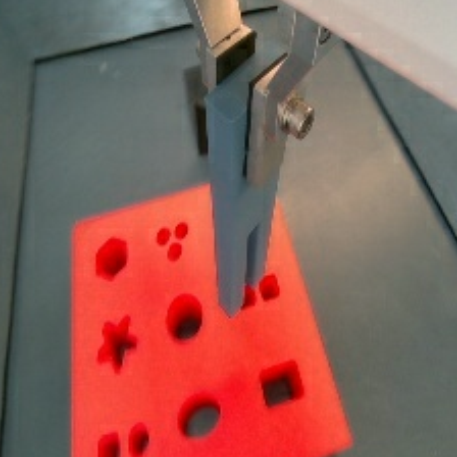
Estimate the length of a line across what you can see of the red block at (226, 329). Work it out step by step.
Actual size ≈ 23.3 cm
Edge pixels: (72, 329), (317, 329)
Size in the image = 317 - 72 = 245 px
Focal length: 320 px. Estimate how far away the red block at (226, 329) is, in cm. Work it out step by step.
Depth = focal length · actual size / size in the image = 320 · 23.3 / 245 = 30.4 cm
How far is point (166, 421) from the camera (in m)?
0.271
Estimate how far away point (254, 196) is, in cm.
16.1
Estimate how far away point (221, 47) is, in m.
0.122
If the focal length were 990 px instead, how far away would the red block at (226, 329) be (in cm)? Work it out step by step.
Depth = focal length · actual size / size in the image = 990 · 23.3 / 245 = 94.2 cm
